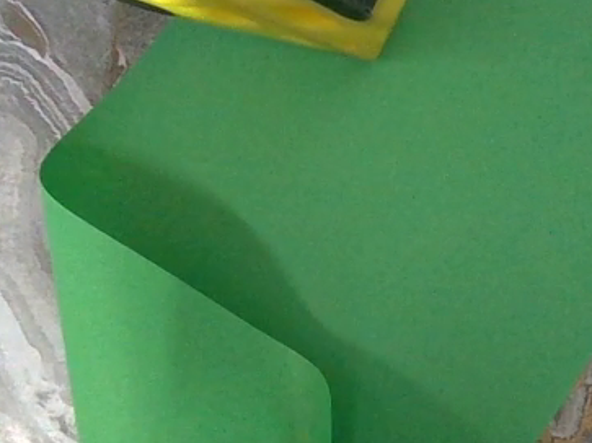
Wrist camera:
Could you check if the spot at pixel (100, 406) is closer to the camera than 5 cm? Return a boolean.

False

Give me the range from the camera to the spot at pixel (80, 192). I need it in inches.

About 4.9 in.

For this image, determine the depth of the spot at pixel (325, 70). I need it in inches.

About 4.7 in.

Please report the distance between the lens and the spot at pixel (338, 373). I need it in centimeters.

About 10.7 cm.

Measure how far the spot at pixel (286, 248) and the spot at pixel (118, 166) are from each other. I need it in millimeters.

About 38 mm.

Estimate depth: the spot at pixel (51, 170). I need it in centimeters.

About 12.8 cm.

